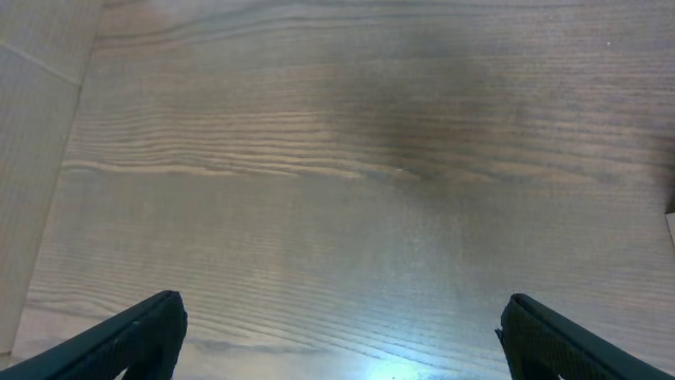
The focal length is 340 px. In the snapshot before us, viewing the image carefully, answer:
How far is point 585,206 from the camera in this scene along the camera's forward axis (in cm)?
31.6

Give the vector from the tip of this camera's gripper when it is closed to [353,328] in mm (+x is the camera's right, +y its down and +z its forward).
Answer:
(14, 106, 250)

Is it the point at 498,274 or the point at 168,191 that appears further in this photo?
the point at 168,191

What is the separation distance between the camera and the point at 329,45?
1.410 feet

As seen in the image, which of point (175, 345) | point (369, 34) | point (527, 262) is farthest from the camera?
point (369, 34)

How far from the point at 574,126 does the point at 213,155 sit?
1.334 ft

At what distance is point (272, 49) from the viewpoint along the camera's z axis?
1.483ft

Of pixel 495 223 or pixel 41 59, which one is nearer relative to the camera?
pixel 495 223

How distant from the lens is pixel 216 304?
0.390 m

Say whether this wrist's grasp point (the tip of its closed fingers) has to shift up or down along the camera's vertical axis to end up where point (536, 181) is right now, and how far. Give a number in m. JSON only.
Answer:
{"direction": "up", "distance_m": 0.043}

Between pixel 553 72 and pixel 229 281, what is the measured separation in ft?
1.367

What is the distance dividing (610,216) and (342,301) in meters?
0.265

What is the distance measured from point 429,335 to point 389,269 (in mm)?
71

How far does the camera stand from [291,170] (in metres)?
0.404

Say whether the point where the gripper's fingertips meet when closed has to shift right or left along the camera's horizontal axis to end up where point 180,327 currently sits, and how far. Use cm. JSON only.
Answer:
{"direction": "left", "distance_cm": 4.6}

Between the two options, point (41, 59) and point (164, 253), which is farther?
point (41, 59)

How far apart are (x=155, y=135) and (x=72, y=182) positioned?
14.9 centimetres

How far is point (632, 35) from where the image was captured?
33.9 centimetres

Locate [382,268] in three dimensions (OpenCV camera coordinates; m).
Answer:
(0.043, 0.080, 0.352)

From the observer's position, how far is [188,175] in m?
0.441

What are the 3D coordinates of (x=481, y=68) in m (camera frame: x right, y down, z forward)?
(0.153, -0.134, 0.372)

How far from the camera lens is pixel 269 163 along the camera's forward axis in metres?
0.414

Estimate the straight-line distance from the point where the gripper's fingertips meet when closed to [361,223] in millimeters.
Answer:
274

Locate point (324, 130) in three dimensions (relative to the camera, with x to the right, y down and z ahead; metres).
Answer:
(-0.019, -0.071, 0.405)

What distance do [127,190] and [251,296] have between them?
238 millimetres

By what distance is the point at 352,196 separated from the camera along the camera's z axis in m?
0.377

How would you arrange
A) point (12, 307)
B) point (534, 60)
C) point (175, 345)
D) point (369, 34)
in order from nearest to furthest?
point (175, 345), point (534, 60), point (369, 34), point (12, 307)
